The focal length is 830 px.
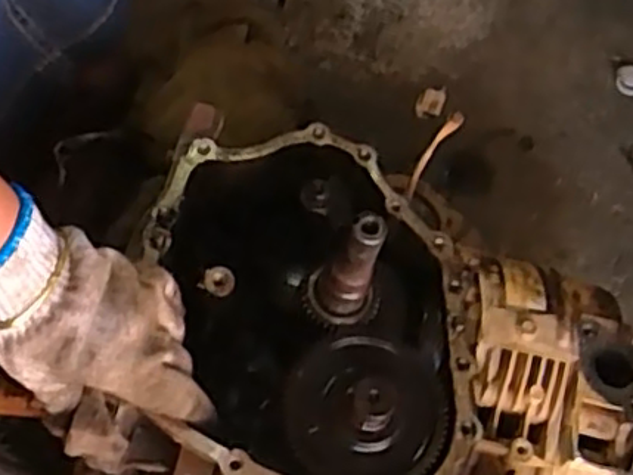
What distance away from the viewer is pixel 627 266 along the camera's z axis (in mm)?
717

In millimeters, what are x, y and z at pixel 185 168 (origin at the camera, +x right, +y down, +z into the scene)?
(-86, -45, 539)

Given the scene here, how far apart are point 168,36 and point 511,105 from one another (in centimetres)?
33.5

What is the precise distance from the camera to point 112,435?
1.502 feet

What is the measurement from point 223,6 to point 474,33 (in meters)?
0.251

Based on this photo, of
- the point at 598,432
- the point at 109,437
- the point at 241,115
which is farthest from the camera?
the point at 241,115

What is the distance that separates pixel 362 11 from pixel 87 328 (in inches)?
21.30

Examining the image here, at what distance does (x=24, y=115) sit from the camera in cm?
63.6

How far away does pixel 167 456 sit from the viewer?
0.549m

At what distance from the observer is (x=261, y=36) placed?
77.4 cm

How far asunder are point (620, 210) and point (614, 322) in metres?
0.241

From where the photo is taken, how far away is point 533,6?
0.883 metres

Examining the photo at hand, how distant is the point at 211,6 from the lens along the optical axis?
81.6cm

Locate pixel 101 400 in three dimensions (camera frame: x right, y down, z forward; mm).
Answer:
(-120, 91, 461)

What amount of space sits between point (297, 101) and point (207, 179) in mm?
180

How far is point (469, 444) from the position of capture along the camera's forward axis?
485 millimetres

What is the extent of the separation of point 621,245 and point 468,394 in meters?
0.300

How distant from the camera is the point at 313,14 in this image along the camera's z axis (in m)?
0.846

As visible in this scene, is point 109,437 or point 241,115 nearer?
point 109,437

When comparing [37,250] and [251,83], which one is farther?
[251,83]

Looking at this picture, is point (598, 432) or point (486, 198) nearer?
point (598, 432)

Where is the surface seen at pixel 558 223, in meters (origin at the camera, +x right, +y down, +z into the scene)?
(0.213, -0.012, 0.736)

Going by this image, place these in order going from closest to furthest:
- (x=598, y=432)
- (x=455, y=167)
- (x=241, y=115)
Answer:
(x=598, y=432)
(x=241, y=115)
(x=455, y=167)
